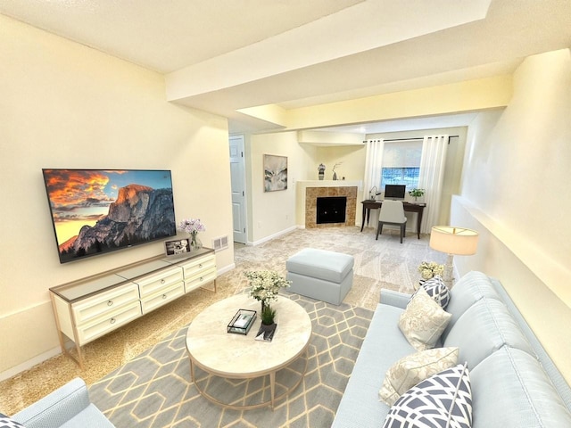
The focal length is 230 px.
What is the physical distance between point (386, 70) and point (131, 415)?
295cm

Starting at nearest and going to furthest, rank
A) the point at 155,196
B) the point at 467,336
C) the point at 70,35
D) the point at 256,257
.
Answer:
the point at 467,336
the point at 70,35
the point at 155,196
the point at 256,257

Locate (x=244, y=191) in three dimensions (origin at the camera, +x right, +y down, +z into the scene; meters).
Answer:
(-0.84, -0.46, 4.73)

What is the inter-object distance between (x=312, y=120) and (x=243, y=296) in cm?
277

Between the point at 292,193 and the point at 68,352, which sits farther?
the point at 292,193

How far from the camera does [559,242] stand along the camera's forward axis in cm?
137

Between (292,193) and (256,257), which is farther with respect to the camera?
(292,193)

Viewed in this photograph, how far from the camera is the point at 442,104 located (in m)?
2.77

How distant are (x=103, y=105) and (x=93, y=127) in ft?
0.73

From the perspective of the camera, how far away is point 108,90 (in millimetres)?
2086

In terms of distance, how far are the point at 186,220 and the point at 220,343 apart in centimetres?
156

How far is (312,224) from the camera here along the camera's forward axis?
632cm

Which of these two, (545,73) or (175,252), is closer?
(545,73)

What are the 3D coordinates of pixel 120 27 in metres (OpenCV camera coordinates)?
(-1.18, -1.34, 1.68)

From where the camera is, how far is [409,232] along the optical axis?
19.3ft

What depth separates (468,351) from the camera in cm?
110

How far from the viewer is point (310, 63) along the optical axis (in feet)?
5.44

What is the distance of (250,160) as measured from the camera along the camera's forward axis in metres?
4.55

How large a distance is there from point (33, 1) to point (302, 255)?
2968 mm

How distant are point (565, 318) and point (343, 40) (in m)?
1.88

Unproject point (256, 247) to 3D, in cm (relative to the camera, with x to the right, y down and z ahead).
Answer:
(-59, 69, 479)

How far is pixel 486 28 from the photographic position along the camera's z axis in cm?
126

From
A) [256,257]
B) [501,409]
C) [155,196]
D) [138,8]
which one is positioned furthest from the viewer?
[256,257]
